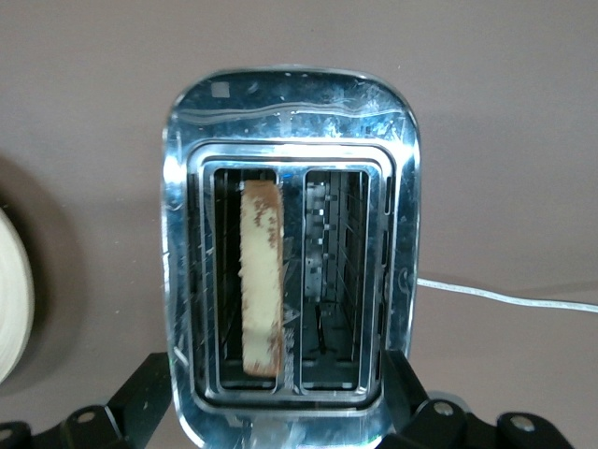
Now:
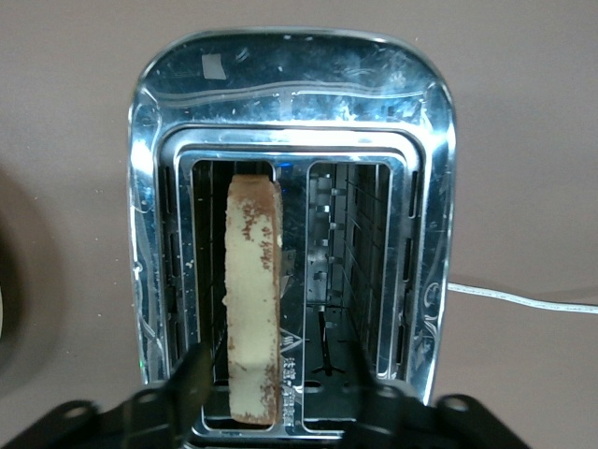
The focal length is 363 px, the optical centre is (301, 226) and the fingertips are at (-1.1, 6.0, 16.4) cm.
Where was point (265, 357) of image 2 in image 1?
[271, 316]
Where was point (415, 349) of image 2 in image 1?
[392, 321]
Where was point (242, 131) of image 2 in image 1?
[252, 146]
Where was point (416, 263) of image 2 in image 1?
[391, 250]
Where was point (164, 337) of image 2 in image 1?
[188, 311]
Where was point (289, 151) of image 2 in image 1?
[289, 161]
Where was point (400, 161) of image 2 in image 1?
[376, 169]
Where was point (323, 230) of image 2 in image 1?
[319, 232]
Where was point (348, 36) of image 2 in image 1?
[334, 73]
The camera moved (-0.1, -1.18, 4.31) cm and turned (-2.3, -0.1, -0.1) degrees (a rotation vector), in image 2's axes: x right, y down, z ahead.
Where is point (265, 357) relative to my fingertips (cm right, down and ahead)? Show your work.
In image 1: (271, 316)
Lens distortion: small
Without the rotation = (271, 316) rotated by (2.3, 0.1, 0.1) degrees = (272, 301)
Parallax in y = 301 - 357 = -56 px
Pixels from centre = 301 - 226 = 75 px
Depth = (focal length * move down - pixels from centre * move ahead) / parallax = (363 * (-1.18) - 75 * 4.31) / (-56) = (-428.34 - 323.25) / (-56) = -751.59 / (-56) = 13.4 cm
Right of the camera = (x - centre x) * depth / focal length = (265 - 301) * 13.4 / 363 = -1.3 cm
Down from the camera = (y - centre y) * depth / focal length = (357 - 226) * 13.4 / 363 = 4.8 cm
Offset = (right, down, depth) - fingertips = (-1.3, 4.8, 13.4) - (-1.1, 6.0, 16.4) = (-0.2, -1.2, -3.0) cm
Between the fingers? maybe
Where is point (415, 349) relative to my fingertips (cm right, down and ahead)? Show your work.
In image 1: (392, 321)
Lens distortion: small
Without the rotation = (392, 321) rotated by (2.3, 0.1, 0.1) degrees = (392, 306)
Parallax in y = 306 - 349 = -43 px
Pixels from centre = 306 - 226 = 80 px
Depth = (focal length * move down - pixels from centre * move ahead) / parallax = (363 * (-1.18) - 80 * 4.31) / (-43) = (-428.34 - 344.8) / (-43) = -773.14 / (-43) = 18.0 cm
Right of the camera = (x - centre x) * depth / focal length = (415 - 301) * 18.0 / 363 = 5.7 cm
Down from the camera = (y - centre y) * depth / focal length = (349 - 226) * 18.0 / 363 = 6.1 cm
Offset = (right, down, depth) - fingertips = (5.7, 6.1, 18.0) - (-1.1, 6.0, 16.4) = (6.8, 0.1, 1.6) cm
Between the fingers? no
